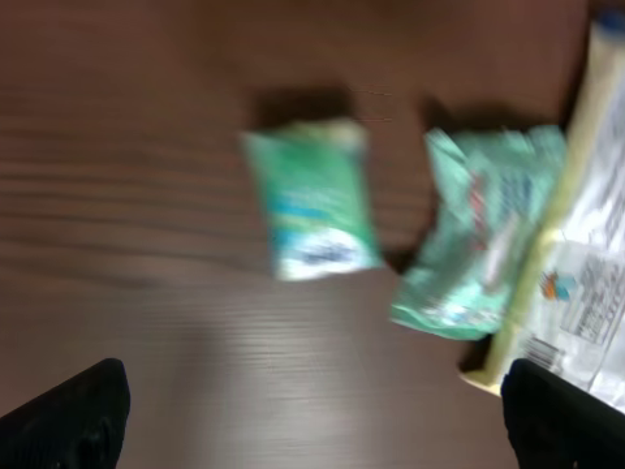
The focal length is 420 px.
The up/down offset of the green tissue pack at (498, 168) from the tool axis, in the end effector's frame, is 10 mm up.
The green tissue pack at (498, 168) is positioned to the gripper's right.
The green tissue pack at (498, 168) lies at roughly 208 mm from the camera.
